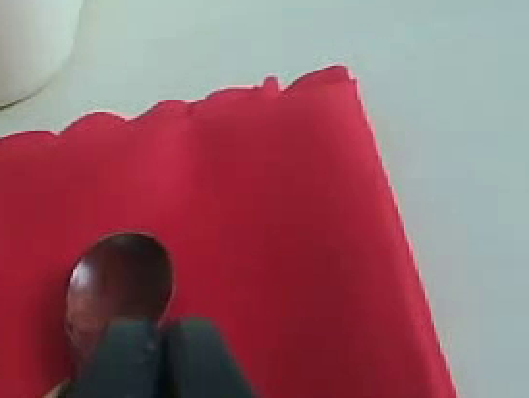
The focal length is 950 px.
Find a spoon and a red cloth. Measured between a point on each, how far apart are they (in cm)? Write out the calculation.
Spoon: pixel (122, 279), depth ≈ 35.7 cm
Red cloth: pixel (263, 186), depth ≈ 38.6 cm
Gap in the image plane ≈ 6.5 cm
Depth gap = 38.6 − 35.7 = 2.9 cm
Total distance = √(gap in the image plane² + depth gap²) = √(6.5² + 2.9²) = 7.1 cm
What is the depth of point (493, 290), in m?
0.330
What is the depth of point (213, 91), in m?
0.460
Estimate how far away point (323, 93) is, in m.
0.420
